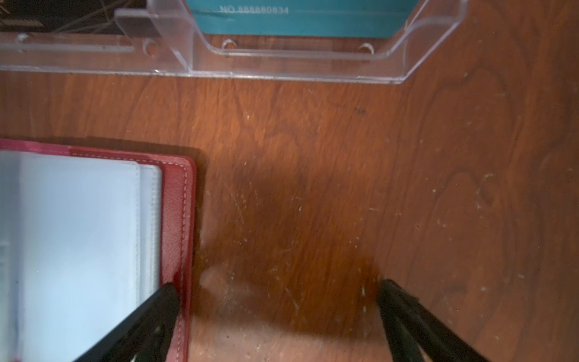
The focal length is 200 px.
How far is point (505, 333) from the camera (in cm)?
9.6
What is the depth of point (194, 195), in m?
0.10
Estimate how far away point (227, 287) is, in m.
0.10
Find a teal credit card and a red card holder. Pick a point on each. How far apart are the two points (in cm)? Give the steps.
Teal credit card: pixel (298, 18), depth: about 8.1 cm
Red card holder: pixel (178, 166), depth: about 9.3 cm
Difference across the image: about 7.7 cm
Depth difference = 9.3 - 8.1 = 1.2 cm
Total distance = sqrt(difference across the image^2 + depth difference^2) = sqrt(7.7^2 + 1.2^2) = 7.8 cm
